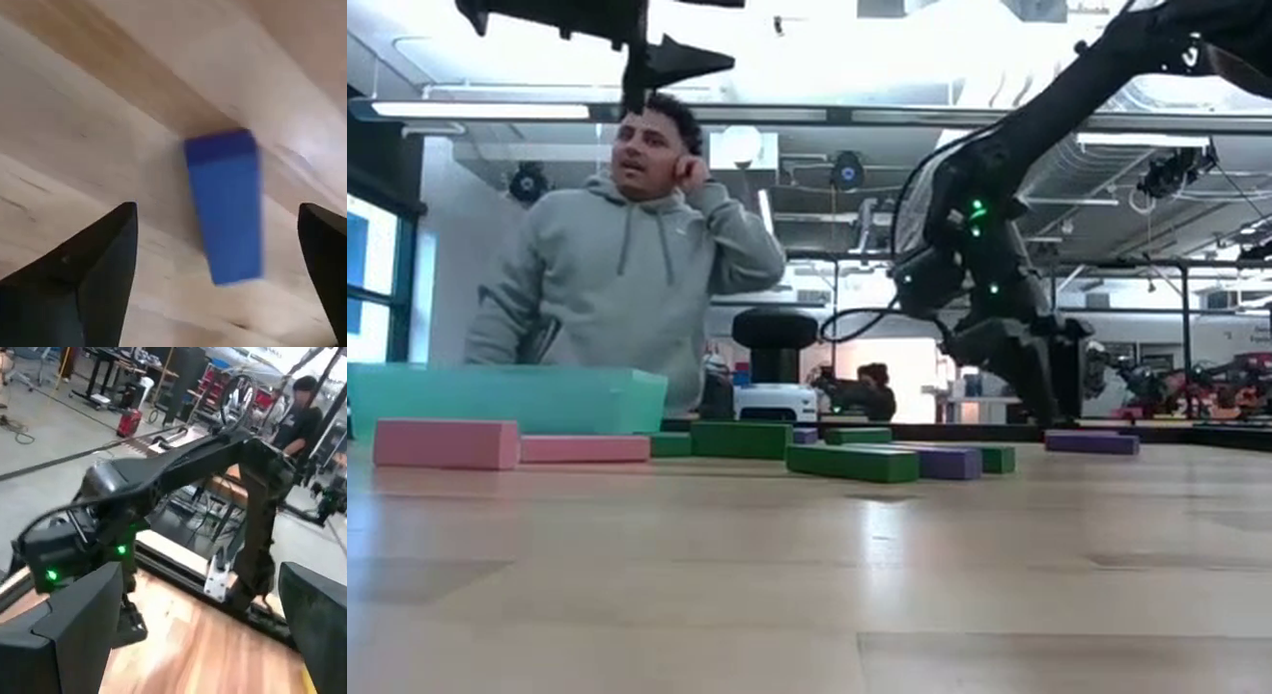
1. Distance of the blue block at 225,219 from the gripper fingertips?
2.8 cm
